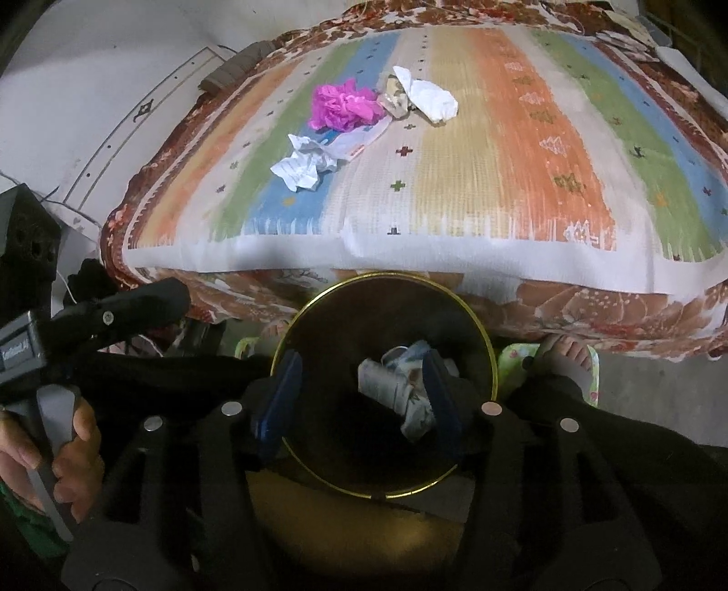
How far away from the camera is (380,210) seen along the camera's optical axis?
28.5 cm

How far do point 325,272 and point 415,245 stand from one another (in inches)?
4.66

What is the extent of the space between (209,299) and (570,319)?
735 millimetres

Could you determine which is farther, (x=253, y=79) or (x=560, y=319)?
(x=253, y=79)

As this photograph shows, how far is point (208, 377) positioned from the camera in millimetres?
346

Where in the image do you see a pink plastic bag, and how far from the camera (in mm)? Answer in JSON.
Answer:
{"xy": [344, 107], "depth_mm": 333}

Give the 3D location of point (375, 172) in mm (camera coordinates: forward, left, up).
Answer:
(307, -16, 134)

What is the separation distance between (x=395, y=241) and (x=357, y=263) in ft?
0.171

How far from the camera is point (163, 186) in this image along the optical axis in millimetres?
585

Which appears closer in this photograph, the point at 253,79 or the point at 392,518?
the point at 392,518

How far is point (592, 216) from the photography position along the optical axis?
0.664 ft

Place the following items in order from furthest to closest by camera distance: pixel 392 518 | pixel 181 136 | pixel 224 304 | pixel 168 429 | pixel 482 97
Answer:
pixel 181 136 → pixel 224 304 → pixel 482 97 → pixel 392 518 → pixel 168 429

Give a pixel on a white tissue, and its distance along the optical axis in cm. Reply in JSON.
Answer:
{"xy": [430, 98], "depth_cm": 30.3}

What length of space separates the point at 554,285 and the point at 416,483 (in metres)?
0.237

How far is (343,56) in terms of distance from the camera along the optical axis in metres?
0.599

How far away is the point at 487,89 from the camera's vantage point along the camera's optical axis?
1.099ft

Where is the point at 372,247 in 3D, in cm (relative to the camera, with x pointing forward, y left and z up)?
(29.2, -1.2, 4.3)

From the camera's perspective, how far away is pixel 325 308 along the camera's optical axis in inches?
13.61

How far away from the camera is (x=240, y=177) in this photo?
1.404 ft
